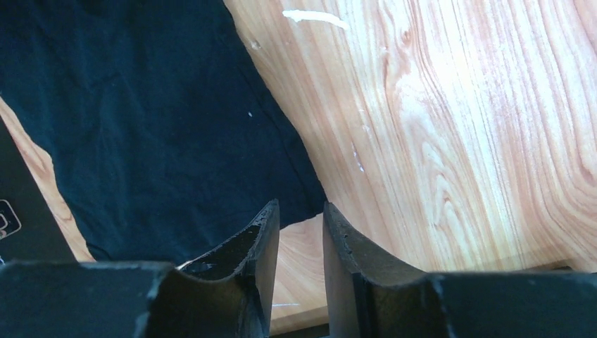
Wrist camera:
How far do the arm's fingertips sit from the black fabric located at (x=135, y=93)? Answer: 12.1 cm.
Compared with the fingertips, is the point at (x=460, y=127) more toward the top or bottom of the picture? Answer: Top.
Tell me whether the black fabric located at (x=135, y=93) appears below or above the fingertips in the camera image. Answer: Above.
